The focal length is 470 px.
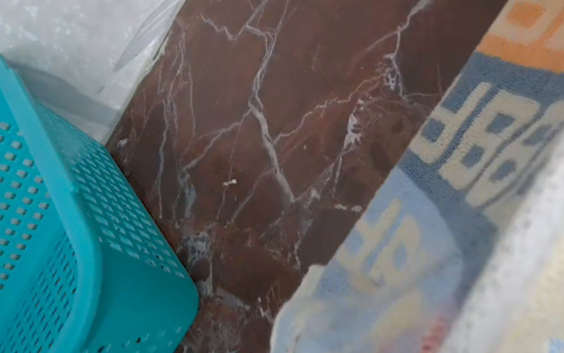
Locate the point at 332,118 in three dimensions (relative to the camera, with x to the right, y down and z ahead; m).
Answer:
(0.032, -0.033, 0.287)

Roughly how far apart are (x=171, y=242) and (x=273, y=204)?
0.310 ft

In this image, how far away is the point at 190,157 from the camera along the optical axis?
1.191 feet

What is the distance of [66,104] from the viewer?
0.445 meters

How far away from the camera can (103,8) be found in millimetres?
423

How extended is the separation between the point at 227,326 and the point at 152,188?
0.427 feet

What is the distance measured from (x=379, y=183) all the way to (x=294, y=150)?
6.6 centimetres

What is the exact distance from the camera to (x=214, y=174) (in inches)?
13.47

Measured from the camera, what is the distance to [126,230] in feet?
0.989

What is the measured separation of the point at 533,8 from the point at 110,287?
0.228m

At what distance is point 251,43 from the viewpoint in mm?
350

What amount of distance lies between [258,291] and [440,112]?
153 millimetres

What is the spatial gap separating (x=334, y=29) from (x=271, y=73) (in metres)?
0.054

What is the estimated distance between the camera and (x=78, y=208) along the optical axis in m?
0.239

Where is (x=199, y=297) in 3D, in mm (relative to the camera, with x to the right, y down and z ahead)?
(-52, 73, 318)

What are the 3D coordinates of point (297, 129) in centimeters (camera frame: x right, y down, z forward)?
(1.1, -2.8, 30.3)

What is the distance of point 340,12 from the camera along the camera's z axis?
0.990 ft

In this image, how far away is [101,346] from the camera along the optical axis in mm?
251
